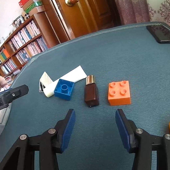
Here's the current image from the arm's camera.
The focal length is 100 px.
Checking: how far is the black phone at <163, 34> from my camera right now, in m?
approximately 0.236m
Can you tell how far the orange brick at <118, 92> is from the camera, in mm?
approximately 143mm
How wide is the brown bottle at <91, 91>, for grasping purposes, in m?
approximately 0.022m
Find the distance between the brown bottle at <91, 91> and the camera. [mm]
approximately 163mm
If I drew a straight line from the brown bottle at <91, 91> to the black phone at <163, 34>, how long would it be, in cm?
approximately 28.8cm
